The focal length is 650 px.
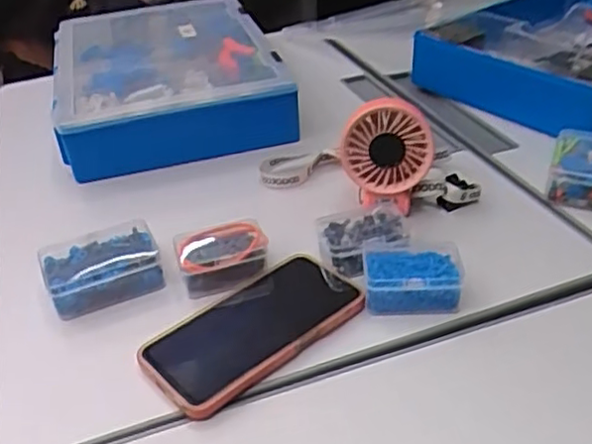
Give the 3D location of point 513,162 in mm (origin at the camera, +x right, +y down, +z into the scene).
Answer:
(224, -62, 681)

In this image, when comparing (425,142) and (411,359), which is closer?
(411,359)

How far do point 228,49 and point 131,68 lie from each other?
0.407ft

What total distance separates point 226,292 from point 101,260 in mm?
116

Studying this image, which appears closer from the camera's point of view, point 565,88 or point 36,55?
point 565,88

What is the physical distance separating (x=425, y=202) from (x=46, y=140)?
1.812ft

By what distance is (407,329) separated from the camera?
1.595 feet

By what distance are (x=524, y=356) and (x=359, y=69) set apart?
0.50m

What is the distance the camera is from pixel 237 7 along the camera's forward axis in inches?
36.92

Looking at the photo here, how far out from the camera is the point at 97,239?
563mm

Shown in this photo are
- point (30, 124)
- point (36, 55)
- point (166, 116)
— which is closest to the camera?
point (166, 116)

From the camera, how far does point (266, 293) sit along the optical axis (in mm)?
550

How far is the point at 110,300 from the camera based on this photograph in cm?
53.6

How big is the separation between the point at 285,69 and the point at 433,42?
0.611ft

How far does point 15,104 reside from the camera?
3.155 feet

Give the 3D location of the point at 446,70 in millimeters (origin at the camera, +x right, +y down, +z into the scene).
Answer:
(181, -182, 793)

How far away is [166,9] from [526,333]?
67.9cm

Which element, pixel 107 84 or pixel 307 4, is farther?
pixel 307 4

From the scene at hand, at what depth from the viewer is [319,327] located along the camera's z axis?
1.575 ft

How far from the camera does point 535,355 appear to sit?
0.49 metres

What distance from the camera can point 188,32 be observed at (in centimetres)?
84.8

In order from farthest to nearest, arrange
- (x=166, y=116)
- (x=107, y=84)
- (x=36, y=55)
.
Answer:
(x=36, y=55), (x=107, y=84), (x=166, y=116)

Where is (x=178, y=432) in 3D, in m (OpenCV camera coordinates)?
(-0.077, 0.138, 0.428)
